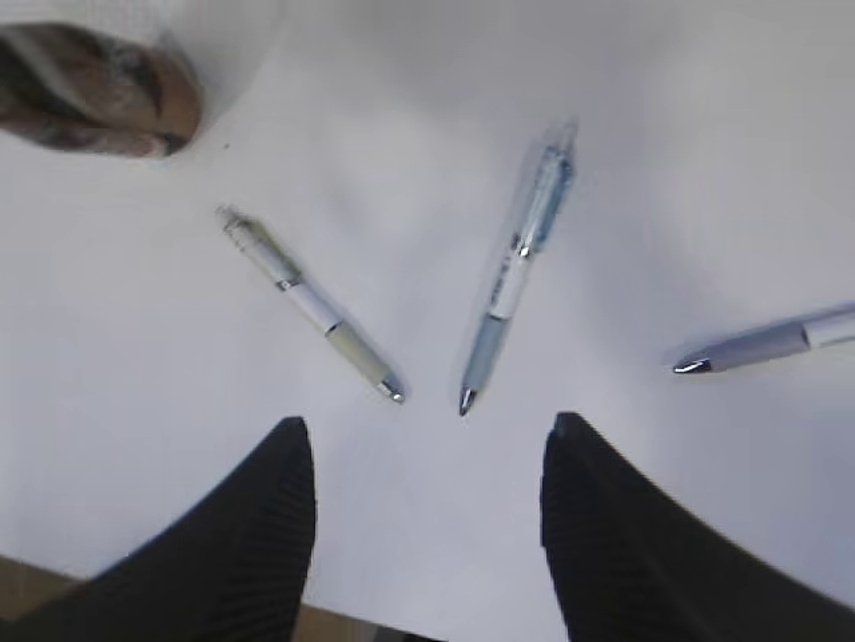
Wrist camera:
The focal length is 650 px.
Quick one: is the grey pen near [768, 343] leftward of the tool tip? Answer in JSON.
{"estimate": false}

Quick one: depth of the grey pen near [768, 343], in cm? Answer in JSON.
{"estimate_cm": 28.9}

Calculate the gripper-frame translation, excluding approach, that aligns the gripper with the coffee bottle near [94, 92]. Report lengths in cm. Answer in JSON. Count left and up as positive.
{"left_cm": 14.5, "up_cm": 3.3}

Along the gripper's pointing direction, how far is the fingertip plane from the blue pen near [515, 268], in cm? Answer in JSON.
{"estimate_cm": 19.6}

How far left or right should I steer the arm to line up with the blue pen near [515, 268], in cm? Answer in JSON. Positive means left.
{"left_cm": -4.8}

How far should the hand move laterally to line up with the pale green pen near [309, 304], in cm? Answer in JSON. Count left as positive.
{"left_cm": 5.8}

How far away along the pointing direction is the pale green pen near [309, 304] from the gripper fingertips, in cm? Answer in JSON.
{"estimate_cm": 22.4}

